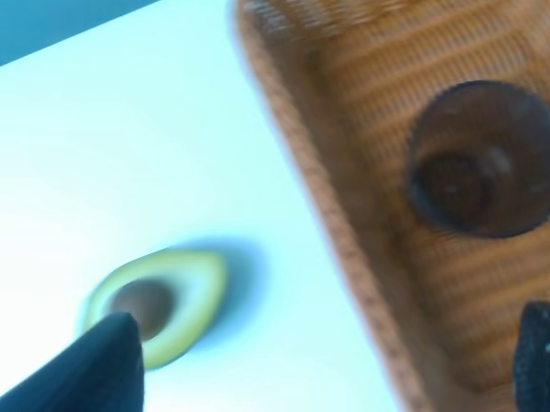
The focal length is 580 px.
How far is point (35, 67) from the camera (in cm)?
40.2
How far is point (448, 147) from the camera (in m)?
0.352
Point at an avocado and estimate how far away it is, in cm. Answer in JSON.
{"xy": [157, 303], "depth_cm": 32.4}
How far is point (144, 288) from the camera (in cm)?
32.5
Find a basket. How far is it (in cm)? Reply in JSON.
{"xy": [314, 194], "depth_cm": 30.5}
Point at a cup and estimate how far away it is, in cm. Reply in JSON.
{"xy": [490, 157], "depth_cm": 34.4}
